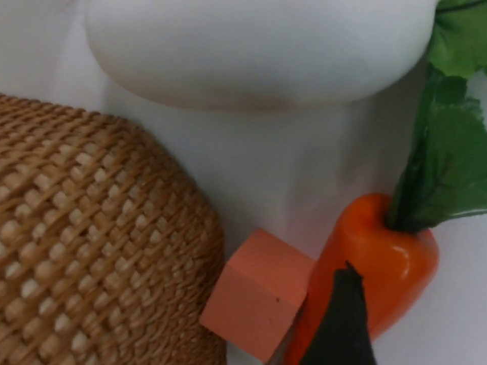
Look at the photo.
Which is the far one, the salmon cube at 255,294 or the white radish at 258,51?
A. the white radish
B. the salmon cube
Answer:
B
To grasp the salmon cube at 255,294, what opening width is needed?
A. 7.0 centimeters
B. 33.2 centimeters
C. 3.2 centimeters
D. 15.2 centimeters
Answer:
C
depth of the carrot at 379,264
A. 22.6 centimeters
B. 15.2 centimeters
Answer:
B
